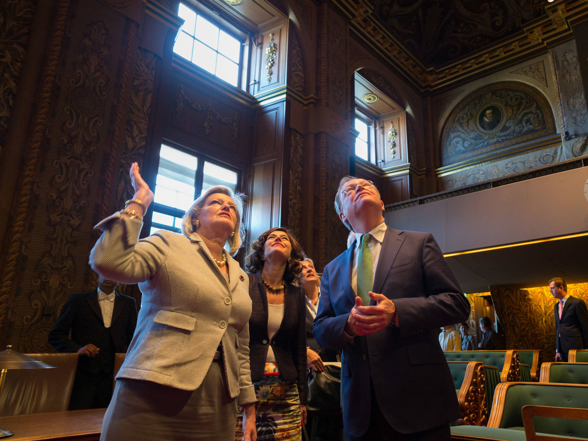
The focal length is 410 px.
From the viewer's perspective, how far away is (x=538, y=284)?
874 centimetres

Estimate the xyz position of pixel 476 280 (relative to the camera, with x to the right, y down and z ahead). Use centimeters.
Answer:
(381, 124, 853)

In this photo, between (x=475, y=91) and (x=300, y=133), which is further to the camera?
(x=475, y=91)

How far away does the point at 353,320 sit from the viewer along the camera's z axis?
1.25 metres

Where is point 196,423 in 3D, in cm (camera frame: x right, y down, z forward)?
(-29, 61, 123)

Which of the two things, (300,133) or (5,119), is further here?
(300,133)

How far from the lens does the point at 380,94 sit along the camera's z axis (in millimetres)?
10054

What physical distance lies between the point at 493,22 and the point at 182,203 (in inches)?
354

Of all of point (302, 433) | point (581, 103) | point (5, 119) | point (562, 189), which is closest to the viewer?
point (302, 433)

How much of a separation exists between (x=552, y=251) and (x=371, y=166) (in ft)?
14.5

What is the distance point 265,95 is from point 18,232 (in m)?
4.79

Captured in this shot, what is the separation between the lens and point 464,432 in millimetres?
1841

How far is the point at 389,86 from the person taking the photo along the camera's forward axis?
33.8 feet

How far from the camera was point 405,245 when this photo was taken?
148cm

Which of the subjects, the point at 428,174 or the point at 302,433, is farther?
the point at 428,174

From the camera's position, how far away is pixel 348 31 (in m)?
9.01

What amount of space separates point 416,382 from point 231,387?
583 millimetres

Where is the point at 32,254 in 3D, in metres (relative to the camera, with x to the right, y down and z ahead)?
(-2.47, 0.32, 3.97)

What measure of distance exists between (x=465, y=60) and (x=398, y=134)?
8.80 feet

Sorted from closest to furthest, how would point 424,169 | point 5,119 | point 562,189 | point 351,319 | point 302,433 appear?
1. point 351,319
2. point 302,433
3. point 5,119
4. point 562,189
5. point 424,169

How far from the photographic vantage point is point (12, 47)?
166 inches

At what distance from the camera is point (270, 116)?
7.41 m

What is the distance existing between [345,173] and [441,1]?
19.0 ft
